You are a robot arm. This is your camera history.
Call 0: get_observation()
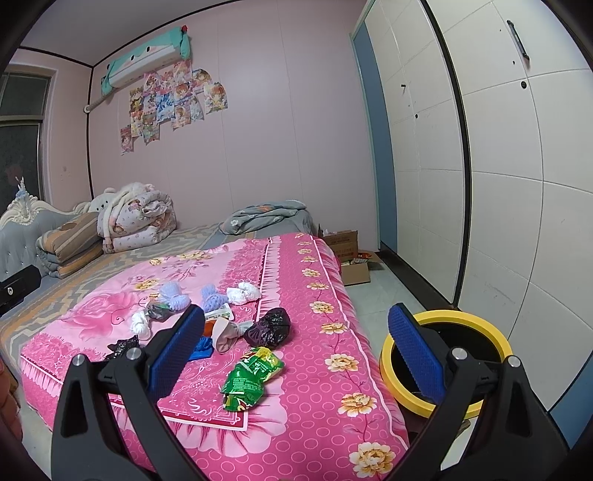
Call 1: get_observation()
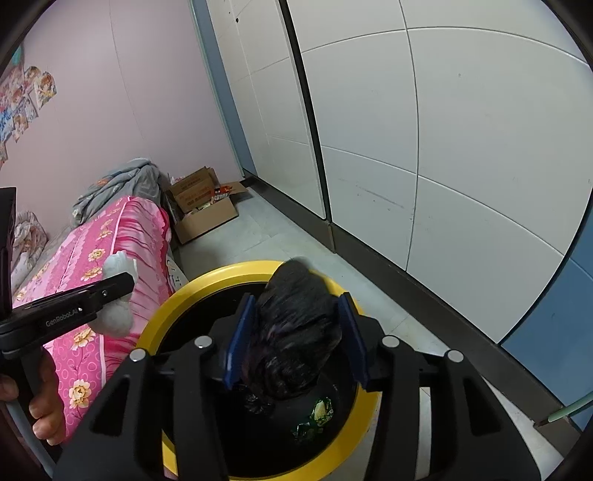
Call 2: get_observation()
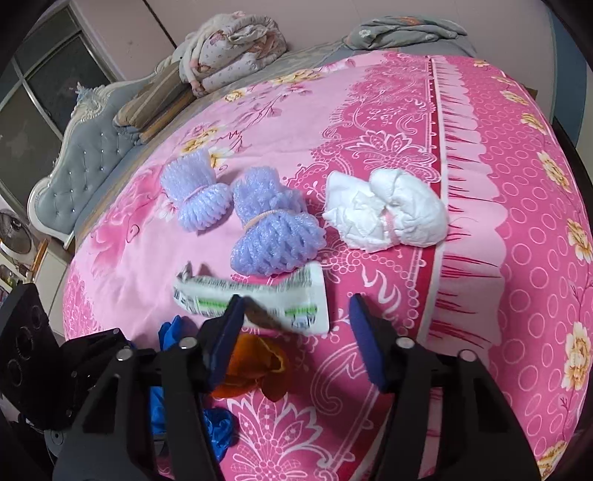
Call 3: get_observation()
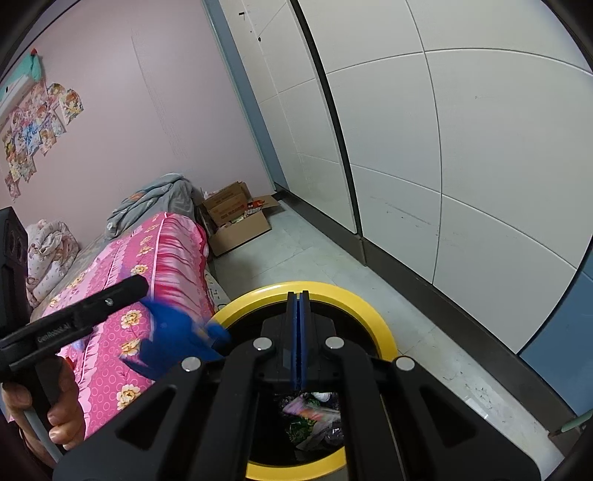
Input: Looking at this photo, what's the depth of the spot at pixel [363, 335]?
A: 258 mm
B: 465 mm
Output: A
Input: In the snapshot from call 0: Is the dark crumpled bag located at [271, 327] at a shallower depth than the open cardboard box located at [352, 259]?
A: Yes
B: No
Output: A
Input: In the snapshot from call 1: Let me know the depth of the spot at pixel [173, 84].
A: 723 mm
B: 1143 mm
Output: B
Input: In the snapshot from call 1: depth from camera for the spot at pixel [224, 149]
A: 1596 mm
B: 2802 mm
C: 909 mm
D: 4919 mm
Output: A
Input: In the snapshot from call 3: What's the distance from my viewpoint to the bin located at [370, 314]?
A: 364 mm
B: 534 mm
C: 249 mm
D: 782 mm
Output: C
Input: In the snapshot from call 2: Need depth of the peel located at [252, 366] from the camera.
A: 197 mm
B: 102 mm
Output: B
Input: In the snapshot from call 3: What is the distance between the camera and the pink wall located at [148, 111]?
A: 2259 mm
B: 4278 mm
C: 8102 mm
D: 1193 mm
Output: D
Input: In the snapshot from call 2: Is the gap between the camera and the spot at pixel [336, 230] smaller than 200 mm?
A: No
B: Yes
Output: B
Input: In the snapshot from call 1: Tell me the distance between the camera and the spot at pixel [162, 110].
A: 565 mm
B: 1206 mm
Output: B
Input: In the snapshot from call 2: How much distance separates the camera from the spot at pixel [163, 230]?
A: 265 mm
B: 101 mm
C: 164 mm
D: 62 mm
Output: A
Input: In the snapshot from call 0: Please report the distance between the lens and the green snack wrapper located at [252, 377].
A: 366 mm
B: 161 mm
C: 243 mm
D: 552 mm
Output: C
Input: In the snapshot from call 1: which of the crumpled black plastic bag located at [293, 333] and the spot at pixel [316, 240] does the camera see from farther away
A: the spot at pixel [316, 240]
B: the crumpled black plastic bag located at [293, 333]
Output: A
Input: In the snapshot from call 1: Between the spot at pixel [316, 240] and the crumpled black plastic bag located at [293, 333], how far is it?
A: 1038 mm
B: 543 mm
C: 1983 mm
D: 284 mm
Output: A
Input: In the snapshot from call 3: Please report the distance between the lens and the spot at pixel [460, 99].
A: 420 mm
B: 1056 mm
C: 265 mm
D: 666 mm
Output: C
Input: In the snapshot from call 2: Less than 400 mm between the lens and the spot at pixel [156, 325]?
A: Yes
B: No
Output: A
